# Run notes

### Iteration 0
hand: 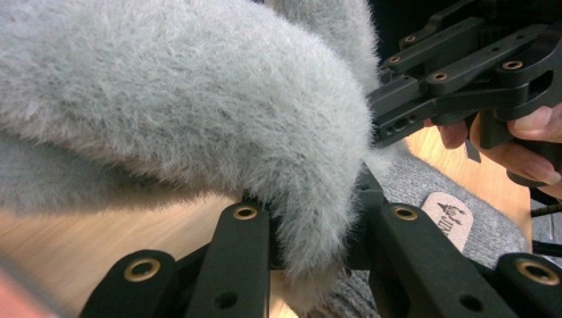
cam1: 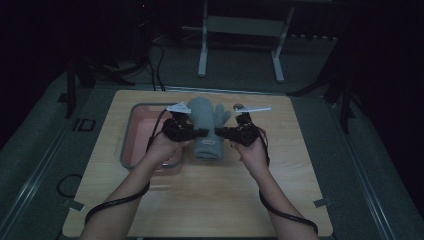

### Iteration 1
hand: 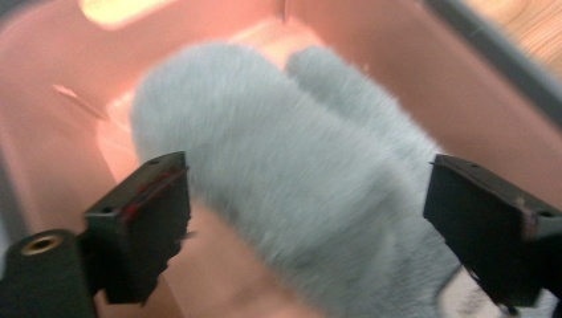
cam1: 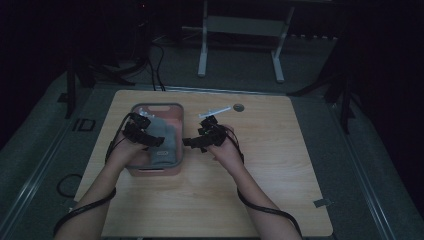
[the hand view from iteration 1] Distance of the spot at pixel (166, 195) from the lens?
3.1 inches

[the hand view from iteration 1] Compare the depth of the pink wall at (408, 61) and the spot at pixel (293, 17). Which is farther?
the spot at pixel (293, 17)

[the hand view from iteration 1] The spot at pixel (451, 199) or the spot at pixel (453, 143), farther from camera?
the spot at pixel (453, 143)

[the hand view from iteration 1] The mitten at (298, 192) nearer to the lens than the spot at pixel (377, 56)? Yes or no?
yes

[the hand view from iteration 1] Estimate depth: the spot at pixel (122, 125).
7.5 inches

